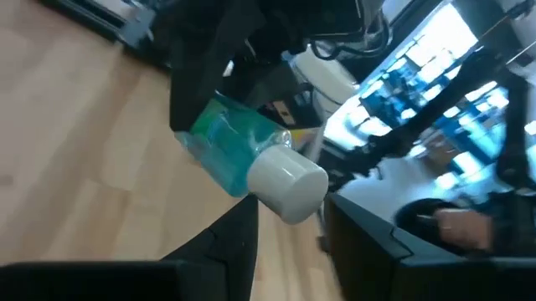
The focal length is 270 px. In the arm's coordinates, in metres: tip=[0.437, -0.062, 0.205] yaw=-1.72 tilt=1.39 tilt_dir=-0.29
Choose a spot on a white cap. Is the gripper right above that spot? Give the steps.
White cap: pixel (289, 183)
Spot straight below the gripper: (294, 200)
Error right in the image ≈ -0.009 m
Error up in the image ≈ -0.002 m
Image right, in the arm's axes = (cos(yaw), sin(yaw)) = (cos(-1.72), sin(-1.72)) = (-0.149, -0.989)
Image up, in the arm's axes = (-sin(yaw), cos(yaw)) = (0.989, -0.149)
Move = error right × image right + error up × image up = -0.009 × (-0.149, -0.989) + (-0.002) × (0.989, -0.149) = (-0.001, 0.009) m
Target = tip + move = (0.437, -0.062) + (-0.001, 0.009) = (0.436, -0.053) m
Distance to move = √((-0.001)² + 0.009²) = 0.009 m
Lined up (within 0.02 m)? 0.009 < 0.02, so yes
